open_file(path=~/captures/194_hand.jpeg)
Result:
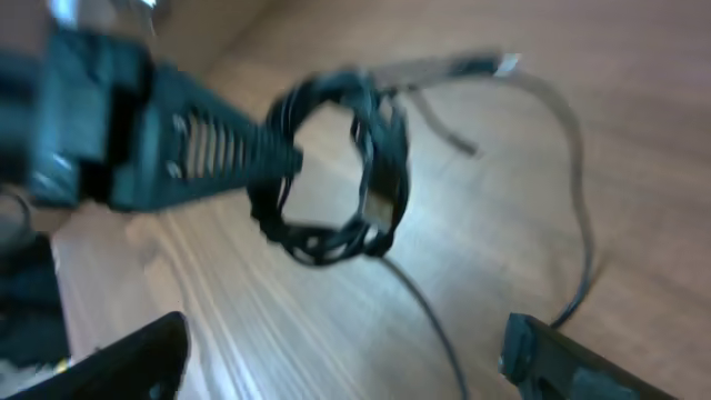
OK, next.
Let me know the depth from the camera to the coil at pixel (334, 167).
438 mm
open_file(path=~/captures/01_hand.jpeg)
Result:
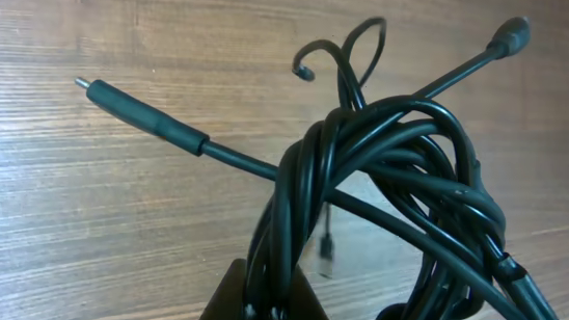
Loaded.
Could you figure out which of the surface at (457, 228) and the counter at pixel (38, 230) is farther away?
the counter at pixel (38, 230)
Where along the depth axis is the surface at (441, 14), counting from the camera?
375 mm
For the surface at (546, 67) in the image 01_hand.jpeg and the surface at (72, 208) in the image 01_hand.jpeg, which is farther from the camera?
the surface at (546, 67) in the image 01_hand.jpeg
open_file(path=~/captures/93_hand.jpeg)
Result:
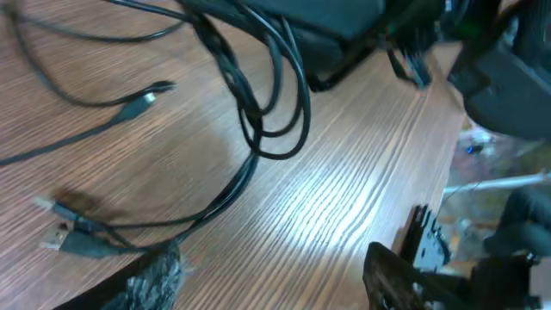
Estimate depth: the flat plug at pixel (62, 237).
193 mm
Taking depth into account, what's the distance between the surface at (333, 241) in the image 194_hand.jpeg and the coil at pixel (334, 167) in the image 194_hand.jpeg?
270 mm
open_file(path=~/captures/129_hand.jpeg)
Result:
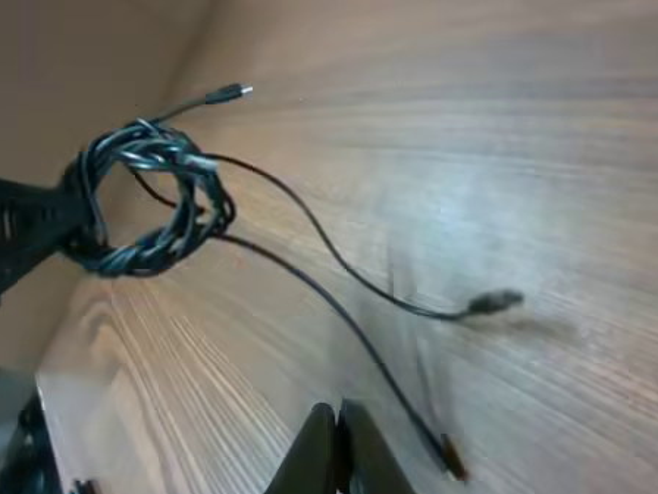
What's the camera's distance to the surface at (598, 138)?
259 mm
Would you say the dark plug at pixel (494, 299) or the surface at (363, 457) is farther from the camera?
the dark plug at pixel (494, 299)
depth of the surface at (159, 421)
498 mm
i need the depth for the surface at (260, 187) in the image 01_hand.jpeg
270 mm
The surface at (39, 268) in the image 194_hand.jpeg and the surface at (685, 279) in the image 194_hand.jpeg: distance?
2112 mm
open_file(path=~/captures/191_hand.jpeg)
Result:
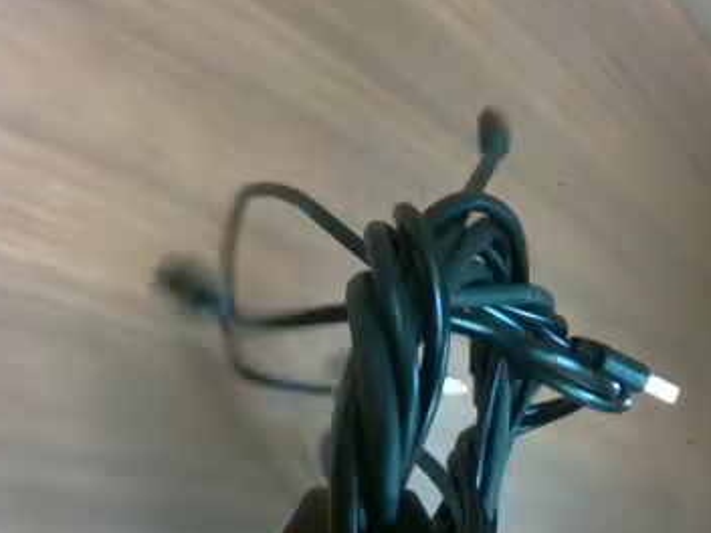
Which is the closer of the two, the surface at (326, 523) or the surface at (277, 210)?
the surface at (326, 523)
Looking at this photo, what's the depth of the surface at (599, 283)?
465 mm
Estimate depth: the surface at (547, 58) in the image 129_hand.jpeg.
302 mm
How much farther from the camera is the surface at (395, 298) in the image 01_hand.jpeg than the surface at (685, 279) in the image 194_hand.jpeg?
83 mm
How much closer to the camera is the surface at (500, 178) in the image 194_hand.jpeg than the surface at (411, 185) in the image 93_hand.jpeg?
156 mm
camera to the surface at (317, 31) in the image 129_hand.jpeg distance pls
538 mm
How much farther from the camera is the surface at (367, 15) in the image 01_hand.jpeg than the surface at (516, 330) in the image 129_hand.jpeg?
76 mm
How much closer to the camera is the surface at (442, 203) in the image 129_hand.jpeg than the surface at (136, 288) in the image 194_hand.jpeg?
174 mm
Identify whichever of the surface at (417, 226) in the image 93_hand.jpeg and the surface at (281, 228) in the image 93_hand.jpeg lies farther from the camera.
the surface at (417, 226) in the image 93_hand.jpeg
